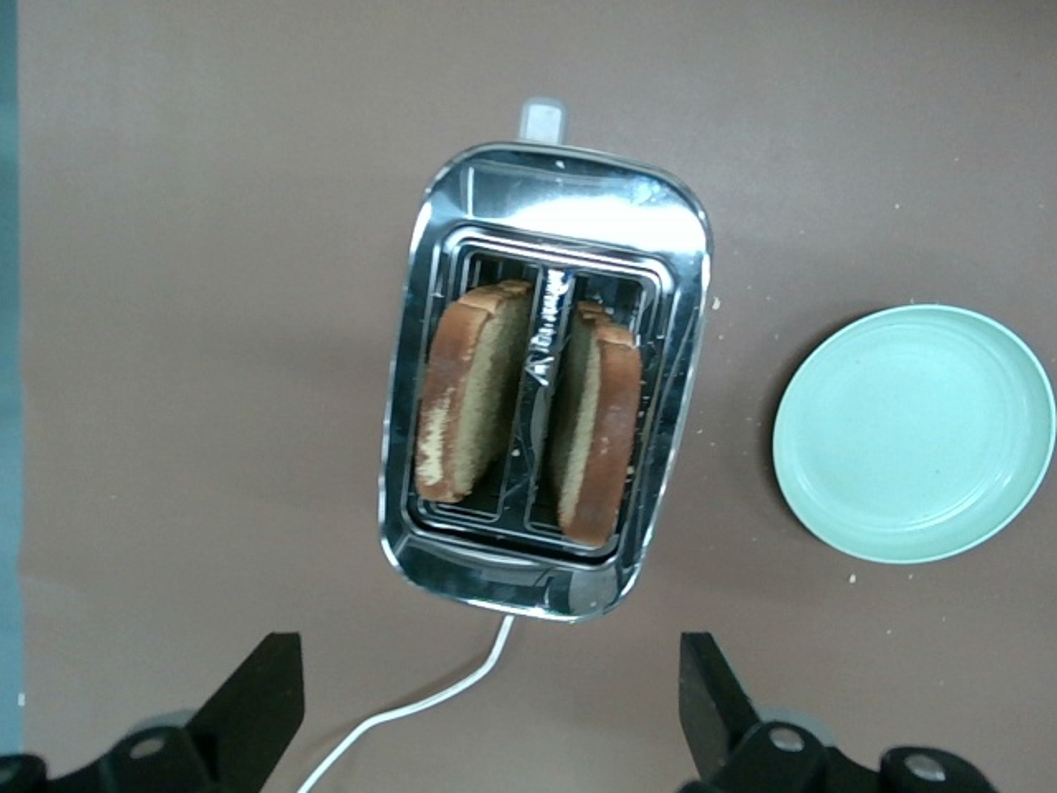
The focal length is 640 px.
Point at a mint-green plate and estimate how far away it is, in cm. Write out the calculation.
Pixel: (915, 422)
Endpoints: (914, 306), (914, 562)
Apparent size = 562 - 306 = 256 px
Physical size ~ 19.7 cm
Distance = focal length * physical size / apparent size = 640 * 19.7 / 256 = 49.2 cm
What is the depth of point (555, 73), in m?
0.460
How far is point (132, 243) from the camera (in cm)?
51.6
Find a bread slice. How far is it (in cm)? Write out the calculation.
Pixel: (483, 331)
Endpoints: (449, 501), (489, 285)
Apparent size = sqrt((489 - 449)**2 + (501 - 285)**2) = 220 px
Physical size ~ 10.8 cm
Distance = focal length * physical size / apparent size = 640 * 10.8 / 220 = 31.4 cm
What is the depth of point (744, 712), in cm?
11.5
